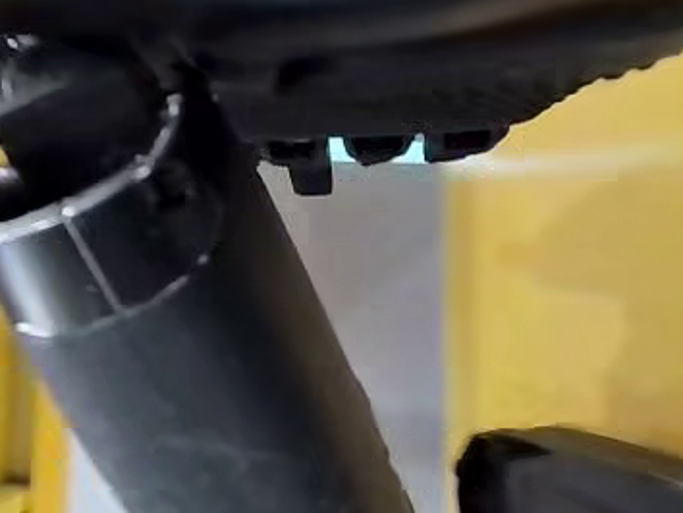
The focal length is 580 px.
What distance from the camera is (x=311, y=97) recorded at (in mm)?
66

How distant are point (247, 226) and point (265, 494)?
0.031 meters

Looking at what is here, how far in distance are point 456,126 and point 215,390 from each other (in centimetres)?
4.6

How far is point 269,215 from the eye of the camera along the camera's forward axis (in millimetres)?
67

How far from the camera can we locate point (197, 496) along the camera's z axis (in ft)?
0.204

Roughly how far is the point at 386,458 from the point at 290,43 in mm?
56

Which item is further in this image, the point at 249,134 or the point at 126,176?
the point at 249,134

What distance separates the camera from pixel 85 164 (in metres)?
0.059

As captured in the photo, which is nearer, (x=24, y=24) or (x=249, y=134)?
(x=24, y=24)

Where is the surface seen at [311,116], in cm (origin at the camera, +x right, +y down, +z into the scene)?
(-0.4, -1.7, 7.1)

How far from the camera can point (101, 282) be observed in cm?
5.4

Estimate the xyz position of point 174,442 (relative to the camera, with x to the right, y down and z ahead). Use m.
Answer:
(-0.018, 0.020, 0.060)

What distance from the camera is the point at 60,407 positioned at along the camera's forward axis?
56 mm

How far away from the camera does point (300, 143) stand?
4.02 inches

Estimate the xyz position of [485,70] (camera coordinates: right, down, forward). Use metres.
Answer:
(0.015, -0.019, 0.063)

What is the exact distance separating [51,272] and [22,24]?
0.075ft

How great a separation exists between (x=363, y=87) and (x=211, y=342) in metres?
0.032

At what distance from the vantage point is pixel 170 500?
6.1 cm

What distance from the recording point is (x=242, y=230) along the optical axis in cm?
6.2

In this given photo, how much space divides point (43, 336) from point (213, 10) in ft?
0.112
